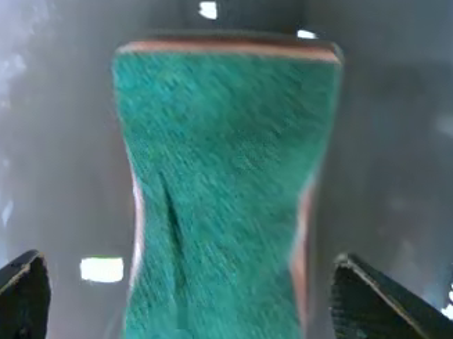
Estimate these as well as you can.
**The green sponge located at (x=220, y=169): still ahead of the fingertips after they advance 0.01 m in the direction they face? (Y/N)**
Y

